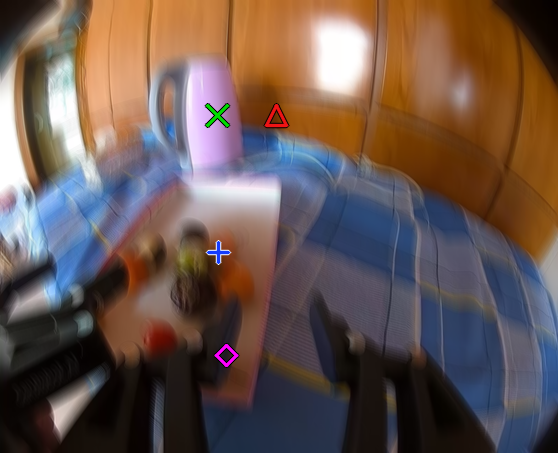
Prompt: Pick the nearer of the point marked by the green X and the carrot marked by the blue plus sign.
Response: the carrot marked by the blue plus sign

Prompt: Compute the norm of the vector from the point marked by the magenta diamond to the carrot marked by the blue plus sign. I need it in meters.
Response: 0.106 metres

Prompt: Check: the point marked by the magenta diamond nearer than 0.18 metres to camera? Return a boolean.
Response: true

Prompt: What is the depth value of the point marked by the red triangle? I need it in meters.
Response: 0.486 metres

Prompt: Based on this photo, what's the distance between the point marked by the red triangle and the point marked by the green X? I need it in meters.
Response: 0.209 metres

